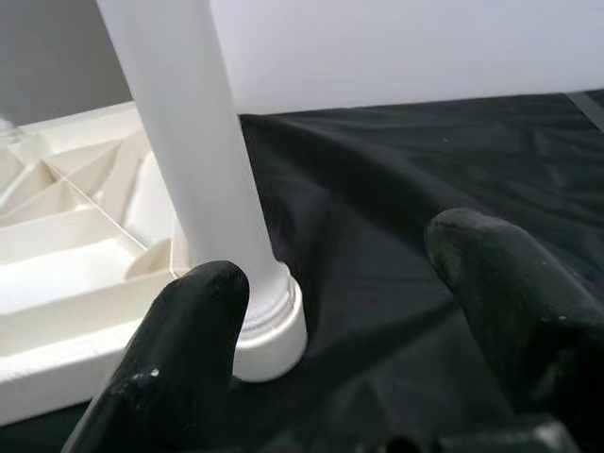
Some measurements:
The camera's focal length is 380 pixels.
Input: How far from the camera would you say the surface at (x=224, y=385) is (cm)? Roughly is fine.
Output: ~8cm.
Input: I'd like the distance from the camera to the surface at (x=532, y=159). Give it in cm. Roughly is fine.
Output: ~39cm.
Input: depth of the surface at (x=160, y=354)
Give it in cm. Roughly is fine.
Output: ~6cm.
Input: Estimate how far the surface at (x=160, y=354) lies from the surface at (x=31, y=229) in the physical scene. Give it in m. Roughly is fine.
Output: ~0.28m.
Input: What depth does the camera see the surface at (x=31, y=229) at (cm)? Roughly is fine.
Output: ~28cm.
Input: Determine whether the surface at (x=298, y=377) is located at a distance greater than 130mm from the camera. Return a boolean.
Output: True
